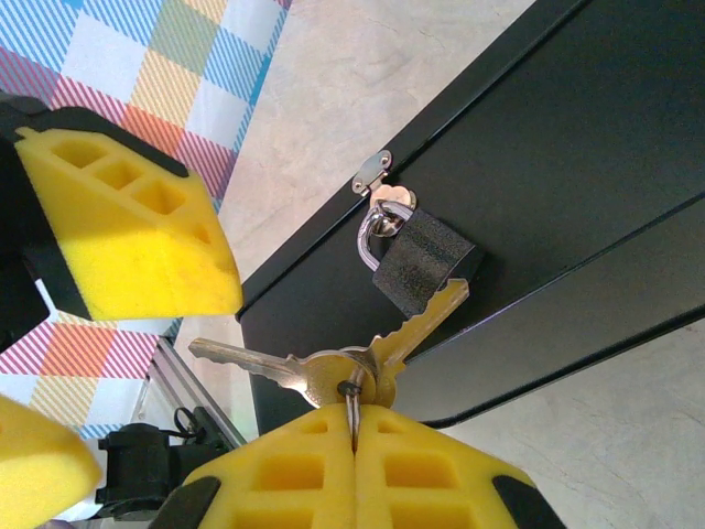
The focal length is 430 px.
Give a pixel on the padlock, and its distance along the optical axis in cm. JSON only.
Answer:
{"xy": [424, 262], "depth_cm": 13.9}

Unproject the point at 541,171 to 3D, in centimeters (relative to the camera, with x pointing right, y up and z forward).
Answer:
(5.9, 2.9, 13.1)

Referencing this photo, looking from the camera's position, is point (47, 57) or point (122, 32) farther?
point (122, 32)

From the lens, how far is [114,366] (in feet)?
2.398

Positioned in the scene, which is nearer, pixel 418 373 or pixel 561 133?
pixel 561 133

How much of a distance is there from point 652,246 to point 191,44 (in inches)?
28.69

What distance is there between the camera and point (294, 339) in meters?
0.199

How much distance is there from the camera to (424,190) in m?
0.162

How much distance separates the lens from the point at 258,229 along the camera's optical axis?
60.0cm

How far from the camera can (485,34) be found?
386mm

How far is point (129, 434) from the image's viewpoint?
0.446m

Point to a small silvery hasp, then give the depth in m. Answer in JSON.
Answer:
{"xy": [371, 173], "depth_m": 0.178}

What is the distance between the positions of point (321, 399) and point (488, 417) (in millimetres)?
245

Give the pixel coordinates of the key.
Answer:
[419,320]

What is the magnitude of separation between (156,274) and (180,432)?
0.550 metres

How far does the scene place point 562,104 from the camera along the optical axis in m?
0.131

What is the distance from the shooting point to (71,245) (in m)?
0.116

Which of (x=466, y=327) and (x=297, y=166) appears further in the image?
(x=297, y=166)

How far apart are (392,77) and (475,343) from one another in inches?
15.20

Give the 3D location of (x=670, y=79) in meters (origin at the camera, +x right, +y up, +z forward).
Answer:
(0.084, 0.049, 0.112)
